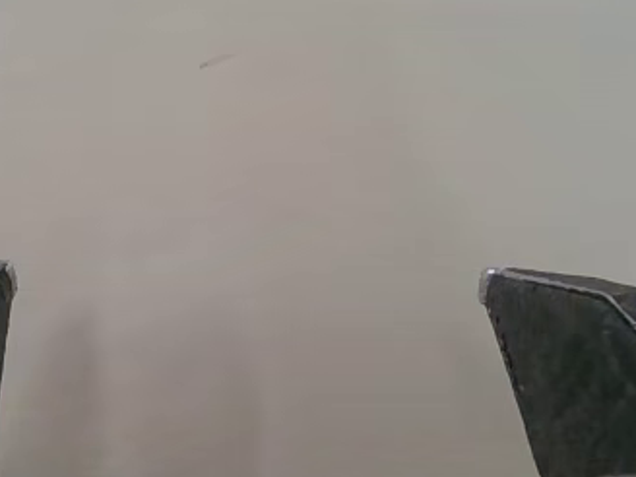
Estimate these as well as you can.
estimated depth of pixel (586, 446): 8.2 centimeters
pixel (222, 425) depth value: 11.7 centimeters
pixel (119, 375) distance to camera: 11.9 centimeters
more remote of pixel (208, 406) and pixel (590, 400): pixel (208, 406)
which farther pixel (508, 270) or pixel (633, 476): pixel (508, 270)
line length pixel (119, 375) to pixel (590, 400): 7.0 centimeters
